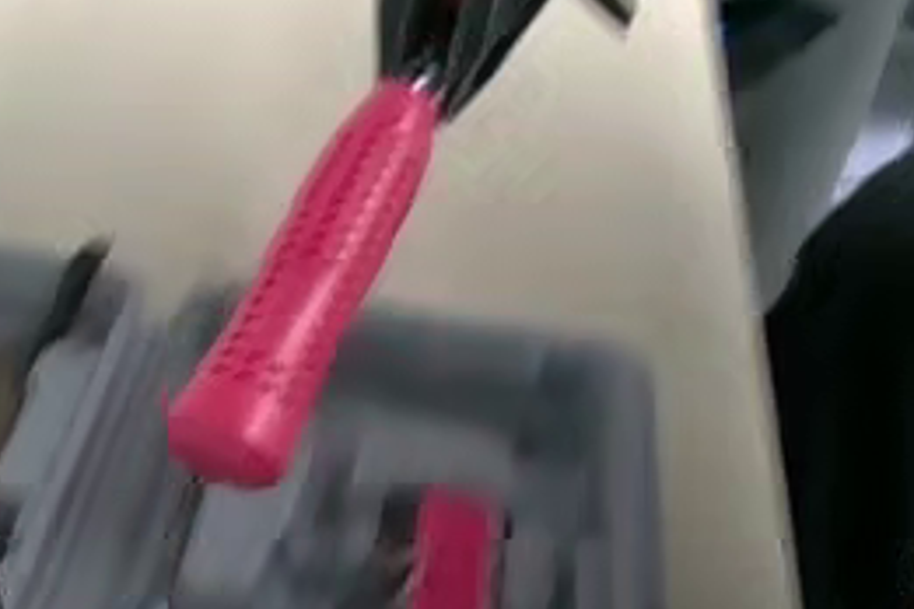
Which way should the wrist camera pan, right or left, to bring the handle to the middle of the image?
Left

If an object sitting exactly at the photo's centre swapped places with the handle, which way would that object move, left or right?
Left

